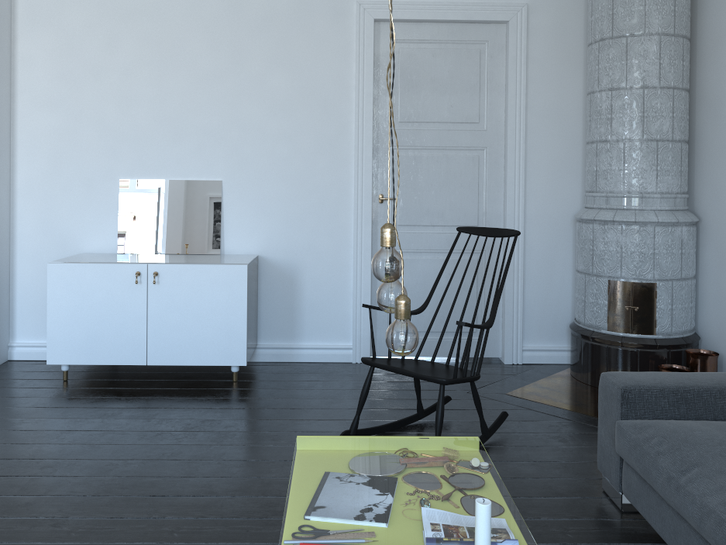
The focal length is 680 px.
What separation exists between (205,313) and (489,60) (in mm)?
2541

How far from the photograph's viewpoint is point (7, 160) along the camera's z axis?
4495 millimetres

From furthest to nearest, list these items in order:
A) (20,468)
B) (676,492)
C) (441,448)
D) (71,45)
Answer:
(441,448)
(71,45)
(20,468)
(676,492)

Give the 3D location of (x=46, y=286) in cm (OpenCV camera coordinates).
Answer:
(-216, 9, 466)

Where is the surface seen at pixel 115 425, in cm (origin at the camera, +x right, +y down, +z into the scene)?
(-124, 76, 352)

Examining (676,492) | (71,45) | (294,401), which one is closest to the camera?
(676,492)

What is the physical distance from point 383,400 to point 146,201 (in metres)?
2.08

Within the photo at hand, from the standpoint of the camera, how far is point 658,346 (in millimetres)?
4111

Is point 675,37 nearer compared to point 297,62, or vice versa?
point 675,37

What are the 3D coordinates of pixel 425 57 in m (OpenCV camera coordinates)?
(0.44, -1.48, 4.60)

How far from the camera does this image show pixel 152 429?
3.49m

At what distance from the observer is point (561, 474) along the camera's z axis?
121 inches

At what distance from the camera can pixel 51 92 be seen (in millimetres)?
4488

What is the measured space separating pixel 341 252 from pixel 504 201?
119cm

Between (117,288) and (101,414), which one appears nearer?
(101,414)

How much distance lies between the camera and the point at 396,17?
14.7 ft

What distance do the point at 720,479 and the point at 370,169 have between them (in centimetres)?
297

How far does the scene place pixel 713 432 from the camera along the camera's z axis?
96.5 inches

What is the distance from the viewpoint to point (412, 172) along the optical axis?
185 inches

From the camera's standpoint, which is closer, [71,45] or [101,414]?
[101,414]

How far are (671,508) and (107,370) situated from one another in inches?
136

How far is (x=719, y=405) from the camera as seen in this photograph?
267cm

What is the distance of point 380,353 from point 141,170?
2072mm
